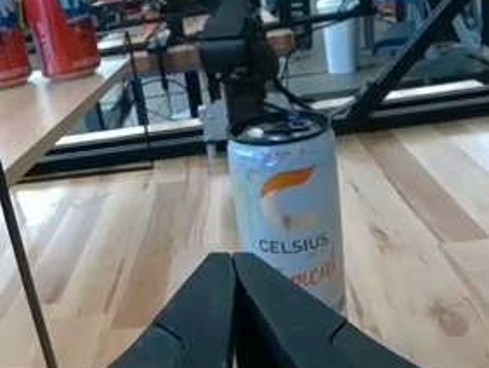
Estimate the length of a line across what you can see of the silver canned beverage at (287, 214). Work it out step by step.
True span: about 5.4 cm
Endpoints: (238, 220), (338, 208)
Span in pixels = sqrt((338 - 238)^2 + (220 - 208)^2) = 101 px
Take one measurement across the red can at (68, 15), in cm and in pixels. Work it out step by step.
True span: about 6.5 cm
Endpoints: (32, 25), (91, 10)
Span in pixels = sqrt((91 - 32)^2 + (25 - 10)^2) = 61 px
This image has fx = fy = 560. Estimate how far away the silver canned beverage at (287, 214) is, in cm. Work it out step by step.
Distance from the camera = focal length * true span / span in pixels = 560 * 5.4 / 101 = 29.9 cm
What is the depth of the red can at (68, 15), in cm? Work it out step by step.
Distance from the camera = focal length * true span / span in pixels = 560 * 6.5 / 61 = 59.7 cm
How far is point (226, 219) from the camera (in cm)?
56.6
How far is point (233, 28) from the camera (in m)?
0.70
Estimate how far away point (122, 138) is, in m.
0.83
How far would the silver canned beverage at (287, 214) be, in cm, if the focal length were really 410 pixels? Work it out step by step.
Distance from the camera = focal length * true span / span in pixels = 410 * 5.4 / 101 = 21.9 cm
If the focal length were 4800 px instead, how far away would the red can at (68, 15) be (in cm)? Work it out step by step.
Distance from the camera = focal length * true span / span in pixels = 4800 * 6.5 / 61 = 511.5 cm
